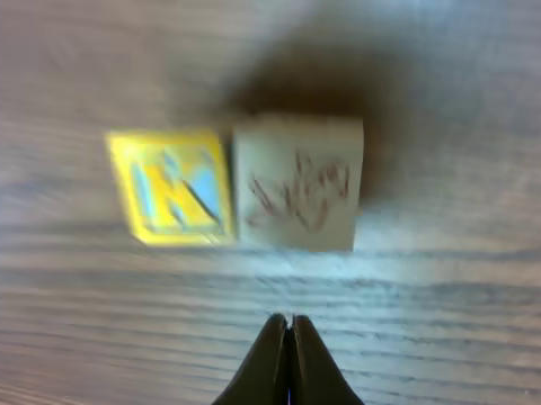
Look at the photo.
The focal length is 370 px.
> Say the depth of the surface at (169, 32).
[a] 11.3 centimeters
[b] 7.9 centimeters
a
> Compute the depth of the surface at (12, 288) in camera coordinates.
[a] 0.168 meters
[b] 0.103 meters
a
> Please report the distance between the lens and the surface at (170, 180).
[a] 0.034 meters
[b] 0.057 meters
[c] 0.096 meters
c
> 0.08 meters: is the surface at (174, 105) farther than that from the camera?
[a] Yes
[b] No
a
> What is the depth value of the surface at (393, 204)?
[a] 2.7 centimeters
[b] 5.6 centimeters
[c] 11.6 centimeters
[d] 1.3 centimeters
c
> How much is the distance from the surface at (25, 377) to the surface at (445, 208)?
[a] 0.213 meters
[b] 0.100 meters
a
